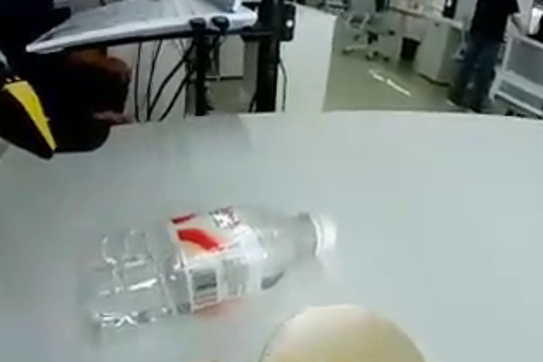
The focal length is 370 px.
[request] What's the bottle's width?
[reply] 6 centimetres
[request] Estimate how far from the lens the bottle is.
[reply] 20 centimetres
